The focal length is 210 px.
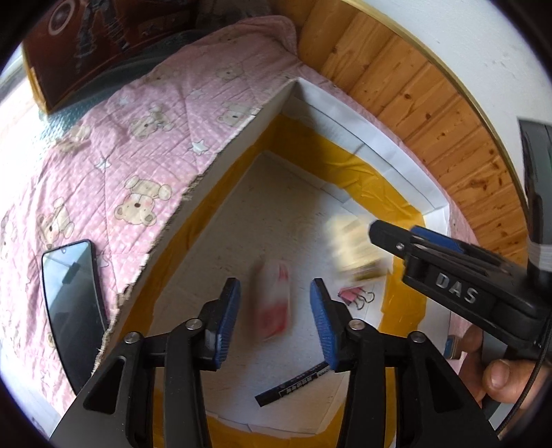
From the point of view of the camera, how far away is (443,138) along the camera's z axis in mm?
359

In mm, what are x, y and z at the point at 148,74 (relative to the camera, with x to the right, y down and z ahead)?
(-220, -263, 252)

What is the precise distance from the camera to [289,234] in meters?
0.24

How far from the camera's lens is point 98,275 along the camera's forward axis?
6.10 inches

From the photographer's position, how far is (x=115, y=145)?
0.664 feet

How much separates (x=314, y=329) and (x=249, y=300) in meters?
0.08

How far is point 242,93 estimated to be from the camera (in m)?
0.30

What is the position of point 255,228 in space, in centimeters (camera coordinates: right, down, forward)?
(-2.2, 0.5, 22.7)

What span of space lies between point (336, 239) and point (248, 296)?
129mm

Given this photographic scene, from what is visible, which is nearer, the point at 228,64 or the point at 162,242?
the point at 162,242

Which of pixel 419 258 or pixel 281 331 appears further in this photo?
pixel 281 331

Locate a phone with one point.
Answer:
(73,303)

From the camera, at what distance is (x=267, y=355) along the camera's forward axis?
18.4 centimetres

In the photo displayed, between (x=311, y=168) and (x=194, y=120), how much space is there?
172 mm

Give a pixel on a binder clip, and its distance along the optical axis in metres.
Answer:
(357,298), 0.238 metres

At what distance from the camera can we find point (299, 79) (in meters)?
0.16

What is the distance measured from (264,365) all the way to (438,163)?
56.5 cm

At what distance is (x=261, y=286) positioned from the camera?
208 mm

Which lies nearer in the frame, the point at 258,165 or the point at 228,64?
the point at 258,165
